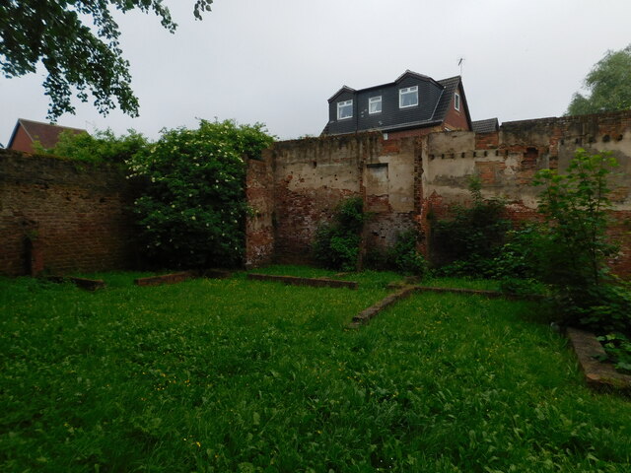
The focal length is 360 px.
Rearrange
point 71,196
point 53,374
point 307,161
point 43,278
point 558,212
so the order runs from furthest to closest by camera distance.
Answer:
point 307,161 > point 71,196 > point 43,278 > point 558,212 > point 53,374

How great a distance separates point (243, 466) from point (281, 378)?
48.5 inches

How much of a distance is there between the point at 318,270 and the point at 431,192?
13.2 ft

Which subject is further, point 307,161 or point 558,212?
point 307,161

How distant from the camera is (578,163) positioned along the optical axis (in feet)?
16.6

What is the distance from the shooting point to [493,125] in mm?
24906

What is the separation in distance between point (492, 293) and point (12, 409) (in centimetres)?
751

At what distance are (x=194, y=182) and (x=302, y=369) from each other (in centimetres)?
772

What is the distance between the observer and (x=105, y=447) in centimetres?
227

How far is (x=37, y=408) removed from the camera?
8.59ft

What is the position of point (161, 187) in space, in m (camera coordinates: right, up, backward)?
(-4.41, 1.39, -10.36)

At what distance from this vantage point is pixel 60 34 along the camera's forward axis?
3951mm

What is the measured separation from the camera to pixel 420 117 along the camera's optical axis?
23.5 metres

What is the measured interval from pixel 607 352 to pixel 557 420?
6.96 ft

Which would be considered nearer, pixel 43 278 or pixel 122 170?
pixel 43 278

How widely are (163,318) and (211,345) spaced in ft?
5.00

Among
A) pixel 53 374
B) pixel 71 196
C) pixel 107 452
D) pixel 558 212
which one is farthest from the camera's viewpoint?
pixel 71 196

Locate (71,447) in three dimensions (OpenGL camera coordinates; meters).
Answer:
(-1.49, -1.29, -2.21)

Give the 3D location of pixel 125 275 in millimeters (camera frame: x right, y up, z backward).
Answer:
(-4912, -1008, -9391)

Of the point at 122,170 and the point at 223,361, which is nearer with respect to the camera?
the point at 223,361

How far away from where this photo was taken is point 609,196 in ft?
27.9

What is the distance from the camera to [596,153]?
8727mm

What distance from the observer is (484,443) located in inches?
99.8
